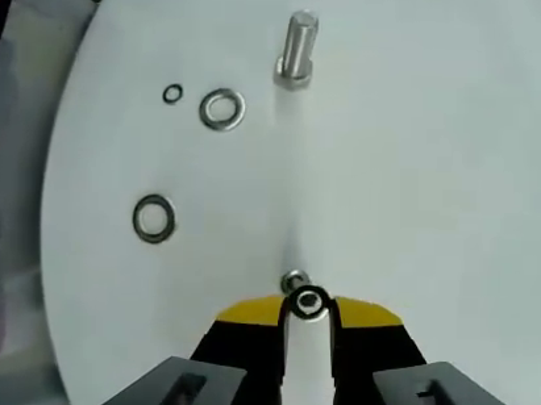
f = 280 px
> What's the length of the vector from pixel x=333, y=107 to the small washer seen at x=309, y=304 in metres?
0.152 meters
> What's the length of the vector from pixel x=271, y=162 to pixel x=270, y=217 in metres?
0.040 meters
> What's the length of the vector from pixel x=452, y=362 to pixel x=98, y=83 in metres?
0.408 meters
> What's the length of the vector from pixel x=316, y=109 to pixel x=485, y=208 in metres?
0.180 meters
